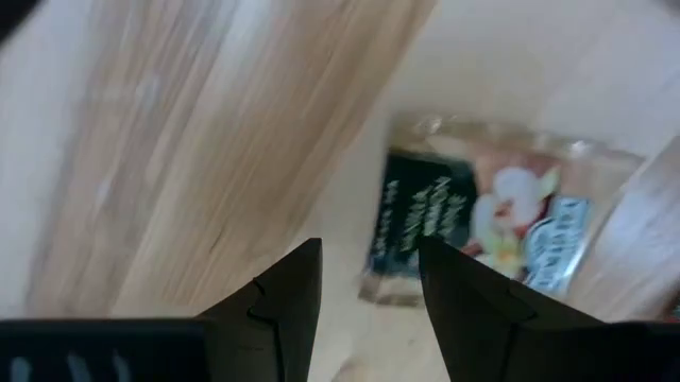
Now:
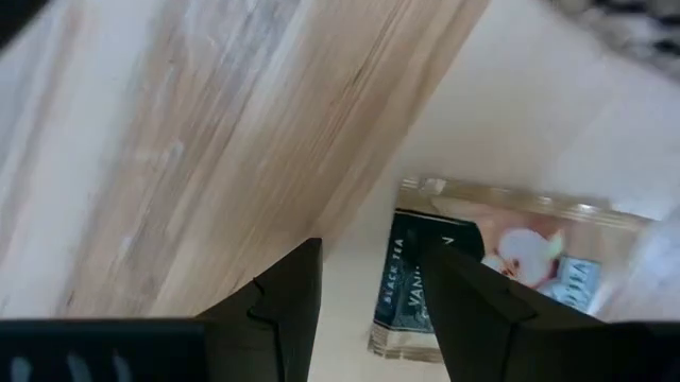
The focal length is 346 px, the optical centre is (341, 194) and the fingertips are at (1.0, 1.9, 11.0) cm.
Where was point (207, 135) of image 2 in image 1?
[184, 68]
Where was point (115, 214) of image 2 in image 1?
[89, 160]
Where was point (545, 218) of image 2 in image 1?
[539, 156]
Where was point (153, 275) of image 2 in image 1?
[134, 226]
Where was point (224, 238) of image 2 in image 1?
[207, 184]
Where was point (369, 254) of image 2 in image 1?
[361, 193]
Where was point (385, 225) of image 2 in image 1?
[377, 163]
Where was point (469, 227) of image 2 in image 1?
[463, 168]
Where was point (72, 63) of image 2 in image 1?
out of view
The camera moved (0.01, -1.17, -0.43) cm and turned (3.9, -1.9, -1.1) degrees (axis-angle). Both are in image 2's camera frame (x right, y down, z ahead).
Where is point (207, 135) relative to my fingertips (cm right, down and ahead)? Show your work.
Match in image 1: (184, 68)
Lens distortion: small
With the camera's turn undone = (184, 68) rotated by (-3.9, 1.9, 1.1) degrees = (203, 93)
Shift in y = 93 - 135 = -42 px
Pixels from centre = 93 - 194 = -101 px
Depth = (focal length * move down - pixels from centre * move ahead) / shift = (346 * (-1.17) - (-101) * (-0.43)) / (-42) = (-404.82 - 43.43) / (-42) = -448.25 / (-42) = 10.7 cm
Right of the camera = (x - centre x) * depth / focal length = (207 - 341) * 10.7 / 346 = -4.1 cm
Down from the camera = (y - centre y) * depth / focal length = (135 - 194) * 10.7 / 346 = -1.8 cm
From the fingertips = (right, down, depth) - fingertips = (-4.1, -1.8, 10.7) - (1.0, 1.9, 11.0) = (-5.1, -3.7, -0.3) cm
If I closed now, would that point be between the fingertips? no
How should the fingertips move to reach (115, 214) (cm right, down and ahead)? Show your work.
Match in image 1: (89, 160)
Lens distortion: small
With the camera's turn undone = (89, 160) rotated by (-3.9, 1.9, 1.1) degrees = (108, 180)
Shift in y = 180 - 214 = -34 px
Pixels from centre = 180 - 194 = -14 px
Depth = (focal length * move down - pixels from centre * move ahead) / shift = (346 * (-1.17) - (-14) * (-0.43)) / (-34) = (-404.82 - 6.02) / (-34) = -410.84 / (-34) = 12.1 cm
Right of the camera = (x - centre x) * depth / focal length = (115 - 341) * 12.1 / 346 = -7.9 cm
Down from the camera = (y - centre y) * depth / focal length = (214 - 194) * 12.1 / 346 = 0.7 cm
From the fingertips = (right, down, depth) - fingertips = (-7.9, 0.7, 12.1) - (1.0, 1.9, 11.0) = (-8.9, -1.2, 1.1) cm
If I closed now, would that point be between the fingertips? no
